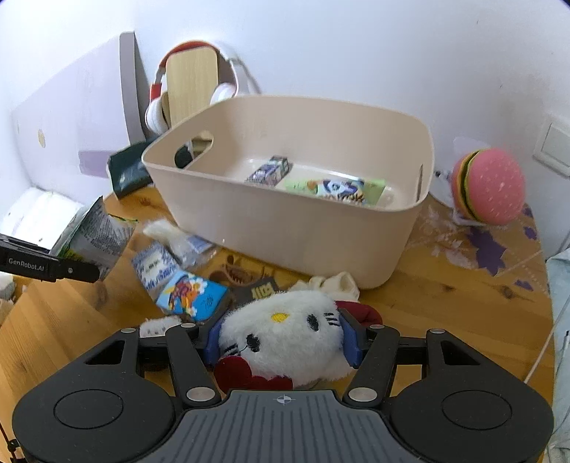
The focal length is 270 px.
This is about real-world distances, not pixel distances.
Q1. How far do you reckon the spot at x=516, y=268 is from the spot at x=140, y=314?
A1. 17.4 in.

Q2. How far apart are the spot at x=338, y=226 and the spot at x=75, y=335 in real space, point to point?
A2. 12.0 in.

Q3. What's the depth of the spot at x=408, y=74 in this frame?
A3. 12.3 in.

